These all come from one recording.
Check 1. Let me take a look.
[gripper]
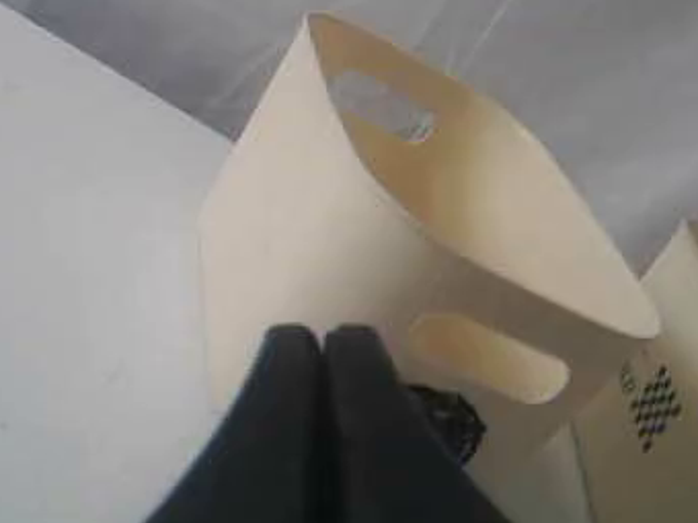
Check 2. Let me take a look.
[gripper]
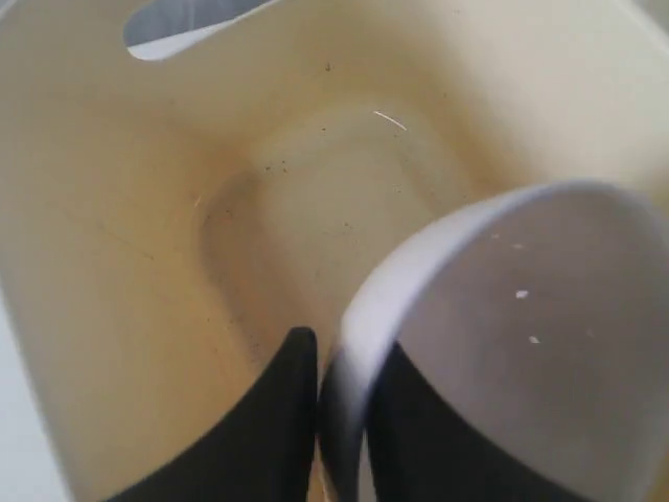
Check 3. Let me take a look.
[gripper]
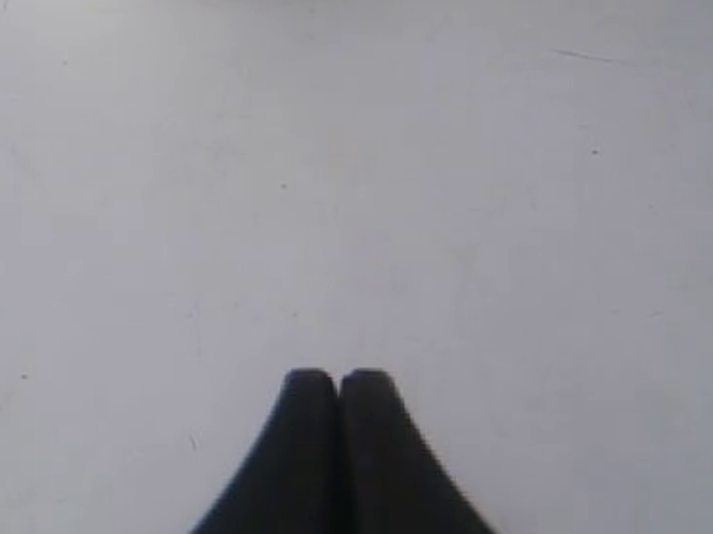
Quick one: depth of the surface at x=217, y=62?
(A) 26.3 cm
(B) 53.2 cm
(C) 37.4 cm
C

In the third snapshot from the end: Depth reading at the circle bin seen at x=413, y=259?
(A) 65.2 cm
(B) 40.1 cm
B

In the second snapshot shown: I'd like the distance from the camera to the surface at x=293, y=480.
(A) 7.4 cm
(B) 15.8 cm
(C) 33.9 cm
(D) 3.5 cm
A

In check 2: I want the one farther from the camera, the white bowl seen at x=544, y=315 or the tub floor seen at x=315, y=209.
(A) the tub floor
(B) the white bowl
A

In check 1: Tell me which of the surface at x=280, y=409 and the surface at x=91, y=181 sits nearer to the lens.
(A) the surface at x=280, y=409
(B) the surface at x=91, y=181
A

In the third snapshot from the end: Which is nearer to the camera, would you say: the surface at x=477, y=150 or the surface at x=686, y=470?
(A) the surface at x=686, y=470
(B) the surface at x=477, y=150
A

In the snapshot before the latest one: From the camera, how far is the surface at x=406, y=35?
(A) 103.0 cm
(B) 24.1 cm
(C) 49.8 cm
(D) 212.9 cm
B

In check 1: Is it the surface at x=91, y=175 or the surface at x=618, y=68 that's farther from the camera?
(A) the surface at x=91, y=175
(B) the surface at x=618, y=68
B

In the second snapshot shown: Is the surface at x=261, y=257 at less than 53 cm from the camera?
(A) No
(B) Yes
B

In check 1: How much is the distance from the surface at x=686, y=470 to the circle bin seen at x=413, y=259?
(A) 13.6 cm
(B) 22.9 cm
B

